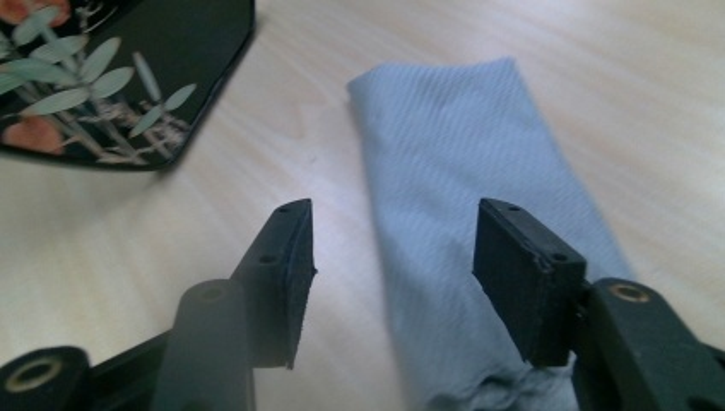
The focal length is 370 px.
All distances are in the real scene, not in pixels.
Tell me the distance between the point at <602, 291> and the point at <195, 199>.
Answer: 14.3 cm
Tell me the distance between the point at <72, 237> and the point at <296, 119>.
Answer: 10.5 cm
Tell me the distance between the point at <541, 382> and the point at <613, 55>.
Answer: 16.2 cm
camera to the point at <296, 119> distance pls
Answer: 17.1 cm
Compared with the point at <541, 382>, is the point at <55, 178> farther from the camera?
Answer: yes
I want to know how far the point at <602, 291> is from the camera.
Answer: 6.2 cm
